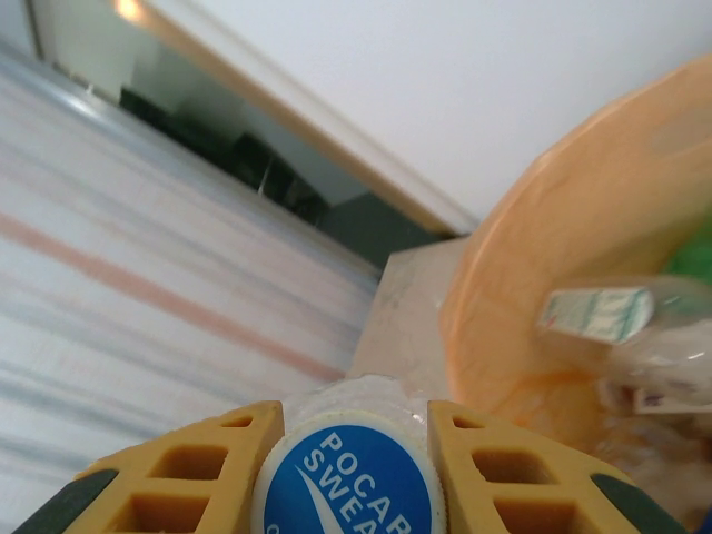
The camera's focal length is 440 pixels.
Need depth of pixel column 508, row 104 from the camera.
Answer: 53.4 centimeters
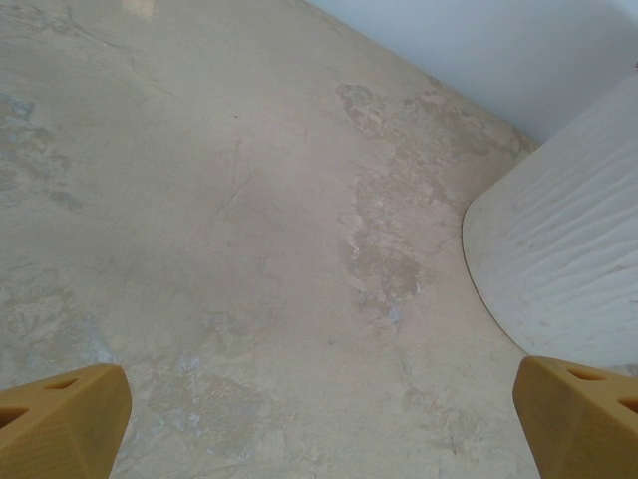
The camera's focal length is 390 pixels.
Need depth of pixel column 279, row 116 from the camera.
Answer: 38.3 centimeters
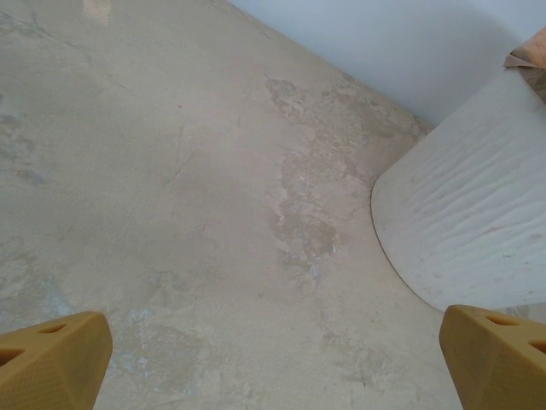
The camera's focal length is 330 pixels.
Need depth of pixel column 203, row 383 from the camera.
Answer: 24.3 centimeters
